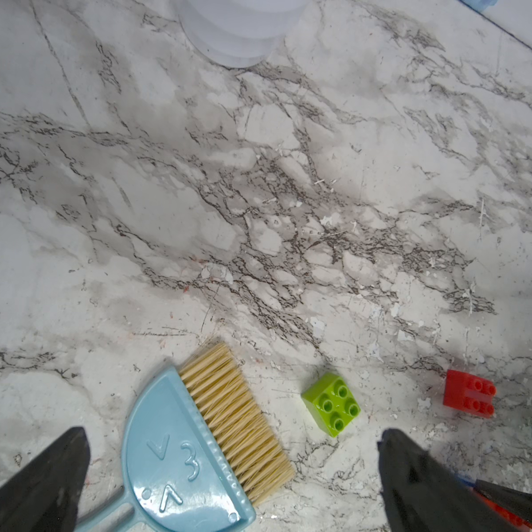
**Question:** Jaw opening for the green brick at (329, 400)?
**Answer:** approx. 34 millimeters

